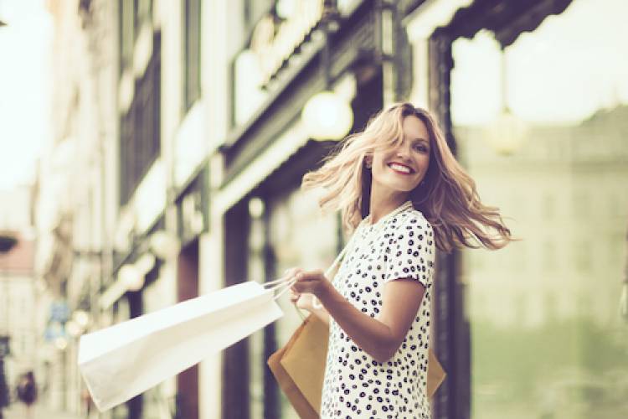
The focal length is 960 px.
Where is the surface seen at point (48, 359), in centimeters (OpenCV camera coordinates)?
(-1848, 1039, 6706)

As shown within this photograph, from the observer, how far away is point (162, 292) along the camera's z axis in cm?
1844

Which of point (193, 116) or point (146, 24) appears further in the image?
point (146, 24)

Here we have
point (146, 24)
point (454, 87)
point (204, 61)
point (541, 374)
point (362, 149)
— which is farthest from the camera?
point (146, 24)

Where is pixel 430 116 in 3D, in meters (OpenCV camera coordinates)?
(0.34, -0.27, 2.82)

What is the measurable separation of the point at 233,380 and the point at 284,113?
3.87 metres

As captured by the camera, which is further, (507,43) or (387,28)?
(387,28)

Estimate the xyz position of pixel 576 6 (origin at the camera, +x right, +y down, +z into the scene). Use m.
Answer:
(1.15, -0.89, 4.24)

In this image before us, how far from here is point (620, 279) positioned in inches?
149

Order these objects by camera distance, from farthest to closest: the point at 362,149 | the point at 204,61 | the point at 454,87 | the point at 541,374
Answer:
the point at 204,61 → the point at 454,87 → the point at 541,374 → the point at 362,149

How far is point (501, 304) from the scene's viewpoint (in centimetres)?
480

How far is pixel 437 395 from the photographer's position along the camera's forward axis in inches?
208

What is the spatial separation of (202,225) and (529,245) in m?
8.49

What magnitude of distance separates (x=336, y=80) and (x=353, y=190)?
4044mm

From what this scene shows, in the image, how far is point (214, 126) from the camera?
12.0m

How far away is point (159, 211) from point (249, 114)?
8.05 metres

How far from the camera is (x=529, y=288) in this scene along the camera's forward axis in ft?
14.6

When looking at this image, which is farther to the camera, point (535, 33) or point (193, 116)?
point (193, 116)

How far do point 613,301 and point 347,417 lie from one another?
1.62 metres

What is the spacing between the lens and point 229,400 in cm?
1134

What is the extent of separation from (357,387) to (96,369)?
27.9 inches

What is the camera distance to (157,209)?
18.3 metres

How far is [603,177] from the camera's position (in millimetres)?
3971
